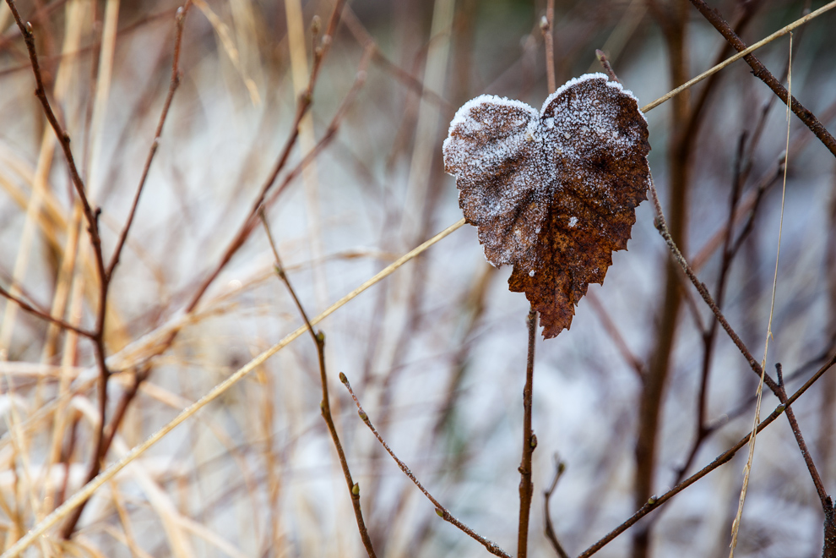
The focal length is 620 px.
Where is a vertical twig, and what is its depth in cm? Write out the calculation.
Position in the image: (802, 444)
Edge pixels: (775, 364), (827, 510)
Span in the image = √((827 − 775)² + (510 − 364)²) = 155 px
True span ≈ 2.8 cm
Distance from the camera = focal length × true span ÷ span in the image = 620 × 2.8 ÷ 155 = 11.2 cm
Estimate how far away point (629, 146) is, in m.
0.10
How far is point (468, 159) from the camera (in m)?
0.10
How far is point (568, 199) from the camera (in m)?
0.11
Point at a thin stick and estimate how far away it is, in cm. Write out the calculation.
Position in the image: (157, 134)
Edge pixels: (109, 279), (190, 0)
Span in the image = √((190 − 109)² + (279 − 0)²) = 291 px
True span ≈ 6.7 cm
Distance from the camera = focal length × true span ÷ span in the image = 620 × 6.7 ÷ 291 = 14.3 cm
